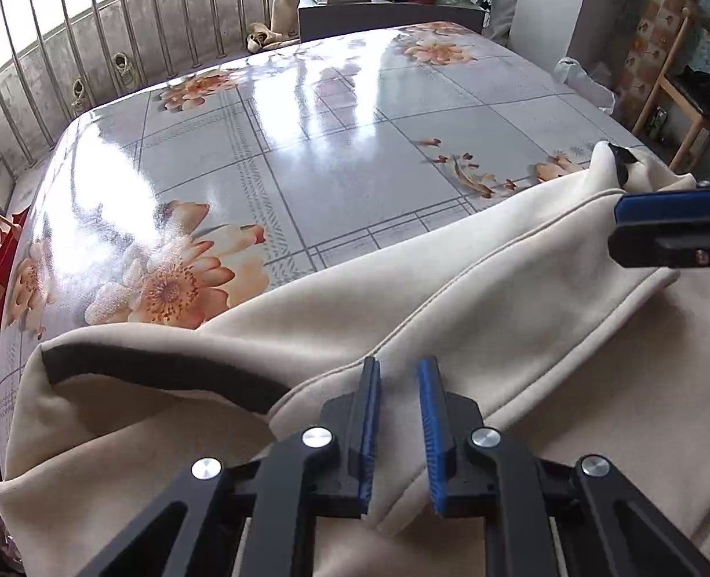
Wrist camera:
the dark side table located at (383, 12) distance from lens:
77.1 centimetres.
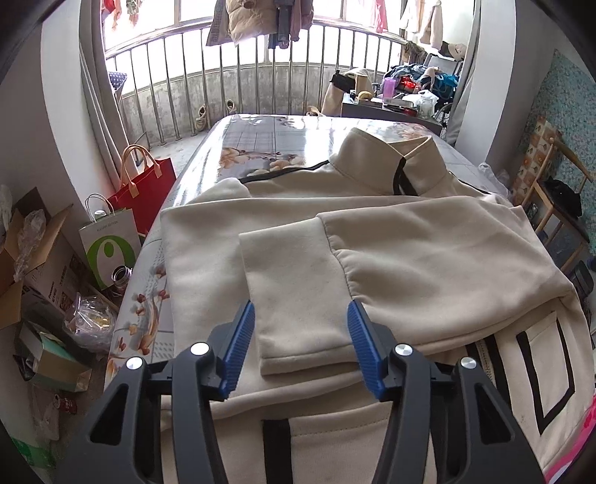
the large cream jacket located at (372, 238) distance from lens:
18.4 centimetres.
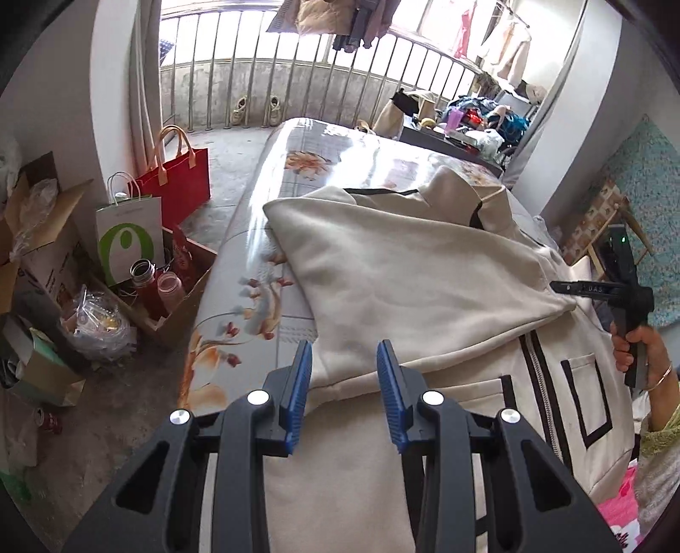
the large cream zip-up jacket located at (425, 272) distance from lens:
23.0 centimetres.
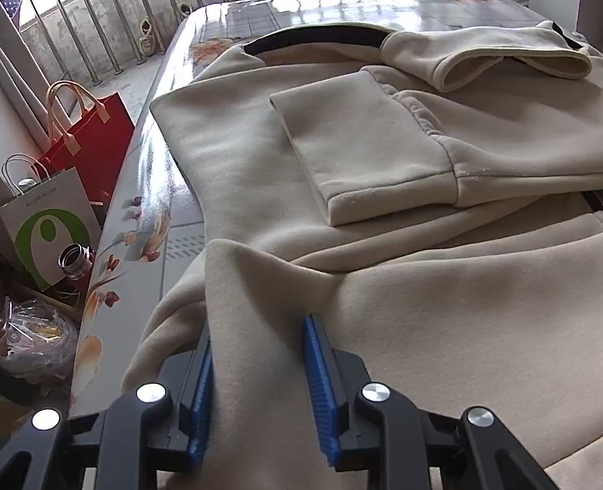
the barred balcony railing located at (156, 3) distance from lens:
150.9 centimetres.
